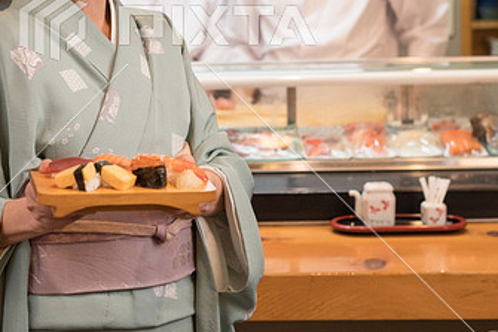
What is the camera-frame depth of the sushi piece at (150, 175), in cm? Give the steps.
Edge pixels: (133, 172), (166, 172)
Physical size across the view ≈ 4.6 cm
Size in the image = 166 − 133 = 33 px
Focal length ≈ 920 px
Distance = focal length × physical size ÷ size in the image = 920 × 4.6 ÷ 33 = 128.2 cm
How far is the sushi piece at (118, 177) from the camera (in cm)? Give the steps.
Edge pixels: (100, 174), (135, 181)
Physical size across the view ≈ 4.9 cm
Size in the image = √((135 − 100)² + (181 − 174)²) = 36 px
Distance = focal length × physical size ÷ size in the image = 920 × 4.9 ÷ 36 = 125.2 cm
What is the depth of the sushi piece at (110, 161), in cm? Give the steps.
Edge pixels: (92, 159), (131, 167)
Physical size across the view ≈ 5.5 cm
Size in the image = √((131 − 92)² + (167 − 159)²) = 40 px
Distance = focal length × physical size ÷ size in the image = 920 × 5.5 ÷ 40 = 126.5 cm
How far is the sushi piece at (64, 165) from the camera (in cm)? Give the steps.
Edge pixels: (39, 169), (89, 161)
Physical size across the view ≈ 7.0 cm
Size in the image = √((89 − 39)² + (169 − 161)²) = 51 px
Distance = focal length × physical size ÷ size in the image = 920 × 7.0 ÷ 51 = 126.3 cm
